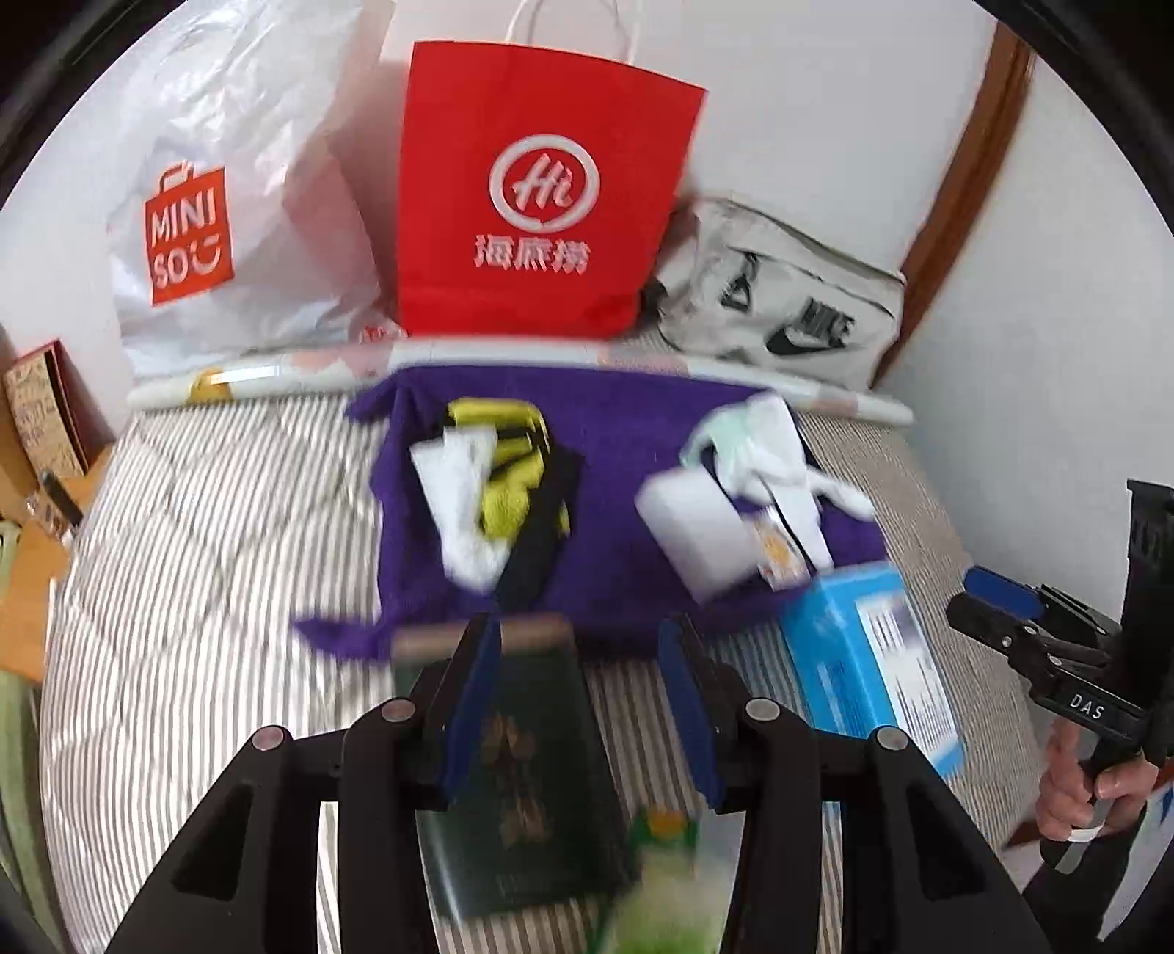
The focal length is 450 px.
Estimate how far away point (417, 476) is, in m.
0.252
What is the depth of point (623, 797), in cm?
20.0
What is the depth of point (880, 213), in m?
0.437
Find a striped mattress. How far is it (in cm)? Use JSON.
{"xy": [230, 521], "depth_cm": 23.5}
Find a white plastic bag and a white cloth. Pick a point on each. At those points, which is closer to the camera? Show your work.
White plastic bag: pixel (238, 240), depth ≈ 19.5 cm
White cloth: pixel (454, 465), depth ≈ 24.0 cm
Comparison: 19.5 < 24.0
Answer: white plastic bag
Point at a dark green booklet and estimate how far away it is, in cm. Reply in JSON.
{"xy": [532, 833], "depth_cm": 13.1}
